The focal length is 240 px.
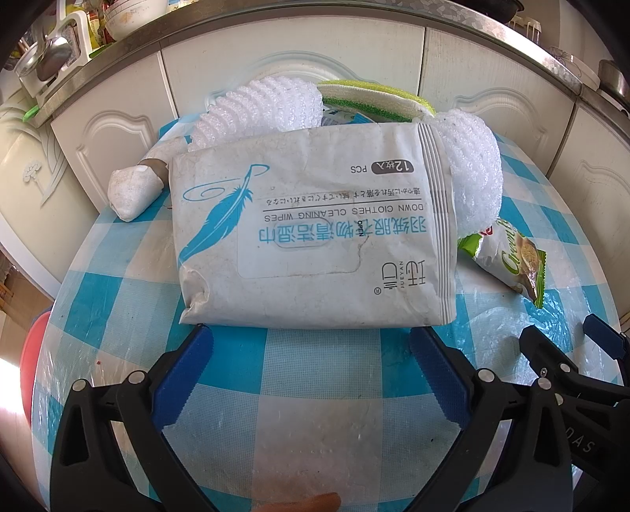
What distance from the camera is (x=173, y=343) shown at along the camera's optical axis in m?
0.11

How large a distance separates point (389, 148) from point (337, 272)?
6.0 centimetres

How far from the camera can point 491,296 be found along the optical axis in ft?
0.40

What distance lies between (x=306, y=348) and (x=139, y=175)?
190 millimetres

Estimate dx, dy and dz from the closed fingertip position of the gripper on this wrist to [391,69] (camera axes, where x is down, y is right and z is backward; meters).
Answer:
(-0.320, 0.121, -0.139)

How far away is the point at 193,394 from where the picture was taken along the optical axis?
0.10m

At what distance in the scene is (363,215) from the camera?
0.10 m

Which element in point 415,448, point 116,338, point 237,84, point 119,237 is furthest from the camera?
point 237,84

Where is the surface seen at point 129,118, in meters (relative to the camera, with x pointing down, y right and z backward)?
(-0.268, -0.352, -0.309)

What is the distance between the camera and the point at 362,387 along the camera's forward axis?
9.9 cm

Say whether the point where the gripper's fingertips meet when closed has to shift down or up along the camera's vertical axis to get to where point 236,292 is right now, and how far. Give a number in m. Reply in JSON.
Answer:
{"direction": "up", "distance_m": 0.020}

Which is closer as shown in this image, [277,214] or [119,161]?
[277,214]

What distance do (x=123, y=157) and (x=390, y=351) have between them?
1.924ft

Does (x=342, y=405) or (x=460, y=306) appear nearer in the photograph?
(x=342, y=405)

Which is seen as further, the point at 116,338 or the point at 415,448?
the point at 116,338

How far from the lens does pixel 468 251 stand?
128mm

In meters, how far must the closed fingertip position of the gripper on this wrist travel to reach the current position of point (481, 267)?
0.12

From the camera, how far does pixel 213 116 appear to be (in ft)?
0.40

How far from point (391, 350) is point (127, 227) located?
0.731ft

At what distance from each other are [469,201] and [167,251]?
18.7 centimetres

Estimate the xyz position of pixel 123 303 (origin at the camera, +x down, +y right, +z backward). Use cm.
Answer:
(3.1, -12.6, -12.3)

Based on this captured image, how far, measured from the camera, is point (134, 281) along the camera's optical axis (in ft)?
0.44

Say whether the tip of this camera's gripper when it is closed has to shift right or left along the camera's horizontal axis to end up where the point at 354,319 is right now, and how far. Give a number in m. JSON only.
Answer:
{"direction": "right", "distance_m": 0.018}

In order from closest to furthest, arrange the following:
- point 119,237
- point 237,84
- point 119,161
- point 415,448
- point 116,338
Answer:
point 415,448 < point 116,338 < point 119,237 < point 237,84 < point 119,161

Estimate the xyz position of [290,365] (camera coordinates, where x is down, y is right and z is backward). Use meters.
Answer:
(0.051, -0.010, -0.106)

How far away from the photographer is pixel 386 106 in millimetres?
140

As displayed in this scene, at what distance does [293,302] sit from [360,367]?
0.154 feet
